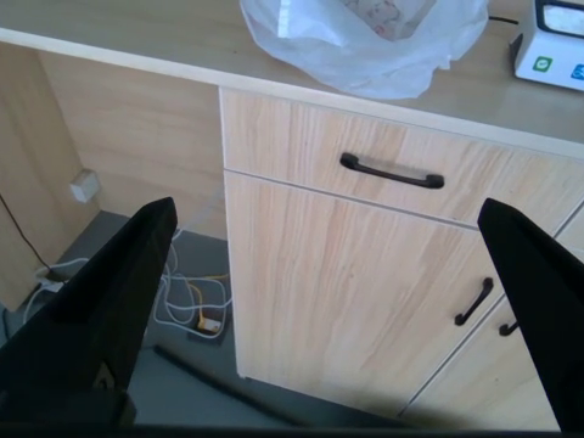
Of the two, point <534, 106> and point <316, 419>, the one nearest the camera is point <534, 106>.
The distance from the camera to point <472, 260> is 57.6 cm.
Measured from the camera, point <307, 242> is 64.2 cm away.
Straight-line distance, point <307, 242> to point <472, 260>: 24.6 cm.
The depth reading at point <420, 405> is 96.2 cm.
